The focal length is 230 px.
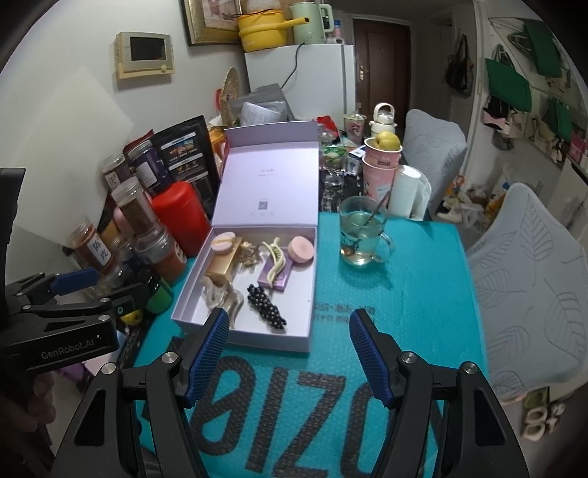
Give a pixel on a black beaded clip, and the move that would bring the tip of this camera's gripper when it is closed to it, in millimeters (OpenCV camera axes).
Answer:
[266, 309], offset (-37, 57, 224)

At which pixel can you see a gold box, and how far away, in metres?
(222, 268), 0.400 metres

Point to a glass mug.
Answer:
(362, 231)

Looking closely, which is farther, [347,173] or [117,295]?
[347,173]

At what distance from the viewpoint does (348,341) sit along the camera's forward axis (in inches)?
12.78

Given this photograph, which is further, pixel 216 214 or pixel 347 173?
pixel 347 173

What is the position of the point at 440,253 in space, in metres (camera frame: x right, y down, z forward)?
(0.323, 0.006, 0.408)

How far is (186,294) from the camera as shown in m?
0.364

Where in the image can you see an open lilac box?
(191, 320)

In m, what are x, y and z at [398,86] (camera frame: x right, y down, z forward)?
(1.788, -2.704, 2.661)

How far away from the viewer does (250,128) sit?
468 mm

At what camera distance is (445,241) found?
0.426 m

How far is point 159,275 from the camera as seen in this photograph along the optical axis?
1.269ft

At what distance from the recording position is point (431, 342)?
0.296 meters

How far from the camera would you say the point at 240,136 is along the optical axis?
491 mm

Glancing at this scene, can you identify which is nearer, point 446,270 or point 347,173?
point 446,270

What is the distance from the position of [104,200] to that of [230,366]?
408mm

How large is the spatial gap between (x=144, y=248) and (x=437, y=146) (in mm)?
861

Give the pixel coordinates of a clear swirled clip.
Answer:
(224, 294)

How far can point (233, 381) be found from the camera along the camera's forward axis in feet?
0.971

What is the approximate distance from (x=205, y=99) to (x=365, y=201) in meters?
0.761

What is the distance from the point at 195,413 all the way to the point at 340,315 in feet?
0.933
